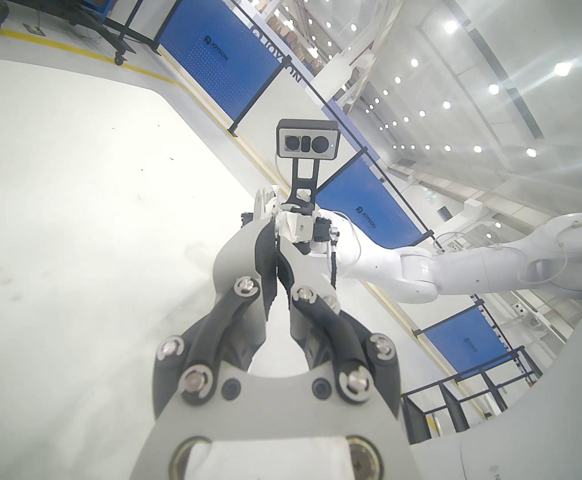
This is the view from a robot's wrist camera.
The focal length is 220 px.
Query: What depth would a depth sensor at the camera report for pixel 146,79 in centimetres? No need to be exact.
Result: 206 cm
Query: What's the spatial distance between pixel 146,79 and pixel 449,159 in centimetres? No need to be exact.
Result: 734 cm
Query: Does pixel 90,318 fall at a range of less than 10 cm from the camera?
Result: no
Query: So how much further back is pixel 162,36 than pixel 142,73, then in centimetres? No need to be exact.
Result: 53 cm
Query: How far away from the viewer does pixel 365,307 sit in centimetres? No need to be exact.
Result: 279 cm
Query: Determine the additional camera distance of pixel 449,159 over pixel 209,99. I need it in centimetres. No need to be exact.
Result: 317 cm
